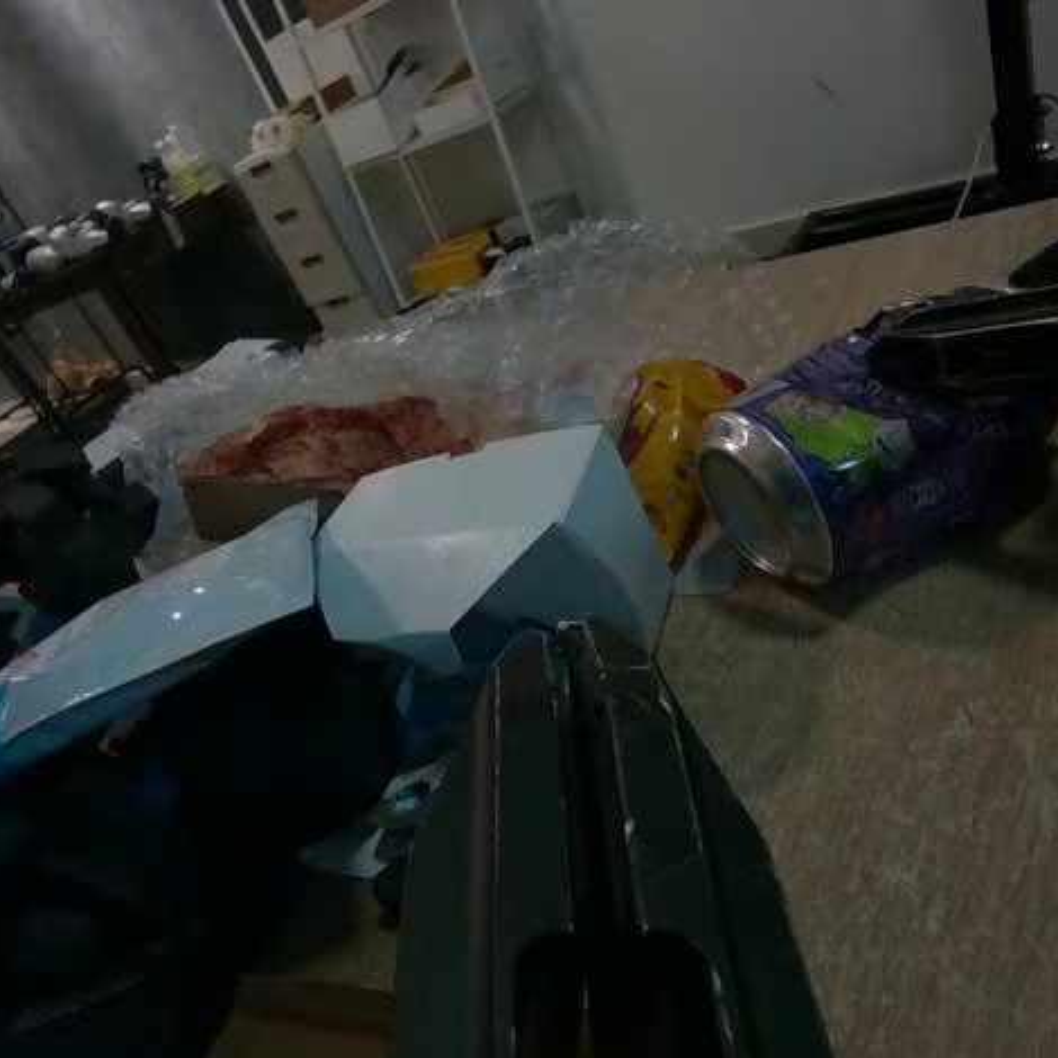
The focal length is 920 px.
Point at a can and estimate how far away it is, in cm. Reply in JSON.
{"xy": [834, 471], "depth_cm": 24.3}
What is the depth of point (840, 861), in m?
0.199
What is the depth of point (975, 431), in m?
0.251
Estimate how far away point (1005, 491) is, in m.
0.267
